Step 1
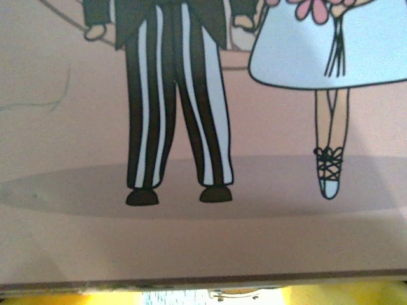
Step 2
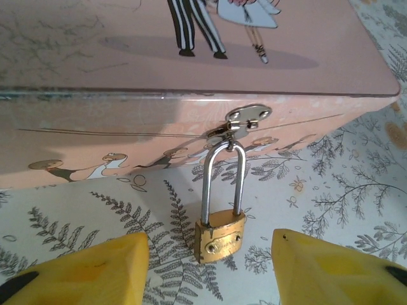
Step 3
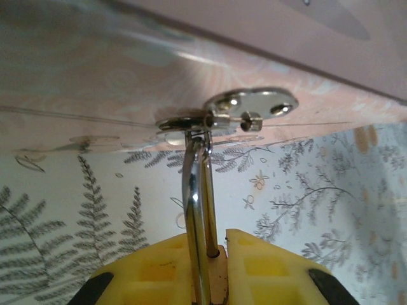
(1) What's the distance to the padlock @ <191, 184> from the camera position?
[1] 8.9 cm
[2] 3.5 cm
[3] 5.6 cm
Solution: 3
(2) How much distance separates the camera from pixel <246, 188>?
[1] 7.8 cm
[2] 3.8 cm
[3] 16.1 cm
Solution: 3
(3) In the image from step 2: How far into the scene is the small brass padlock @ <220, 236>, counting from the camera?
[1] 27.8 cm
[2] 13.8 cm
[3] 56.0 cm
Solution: 2
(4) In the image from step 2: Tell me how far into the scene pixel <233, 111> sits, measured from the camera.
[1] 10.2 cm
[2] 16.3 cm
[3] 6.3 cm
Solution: 1
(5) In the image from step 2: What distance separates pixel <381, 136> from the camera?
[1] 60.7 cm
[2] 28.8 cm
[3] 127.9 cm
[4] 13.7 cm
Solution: 2
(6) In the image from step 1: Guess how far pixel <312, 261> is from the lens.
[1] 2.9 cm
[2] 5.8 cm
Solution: 2
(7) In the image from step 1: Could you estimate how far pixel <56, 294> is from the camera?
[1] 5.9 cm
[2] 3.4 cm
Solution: 1
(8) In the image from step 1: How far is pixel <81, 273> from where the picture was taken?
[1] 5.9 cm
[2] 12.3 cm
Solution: 1
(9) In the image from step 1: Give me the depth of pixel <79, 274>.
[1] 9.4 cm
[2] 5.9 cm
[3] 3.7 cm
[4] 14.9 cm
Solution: 2
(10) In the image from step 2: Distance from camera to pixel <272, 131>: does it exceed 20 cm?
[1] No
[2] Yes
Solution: 1
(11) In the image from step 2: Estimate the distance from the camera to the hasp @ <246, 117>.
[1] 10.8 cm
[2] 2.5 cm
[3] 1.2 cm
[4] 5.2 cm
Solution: 1
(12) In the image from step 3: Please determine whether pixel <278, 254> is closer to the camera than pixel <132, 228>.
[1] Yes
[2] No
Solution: 1
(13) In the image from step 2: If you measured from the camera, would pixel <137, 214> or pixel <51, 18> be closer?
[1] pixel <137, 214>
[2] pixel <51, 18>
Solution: 2
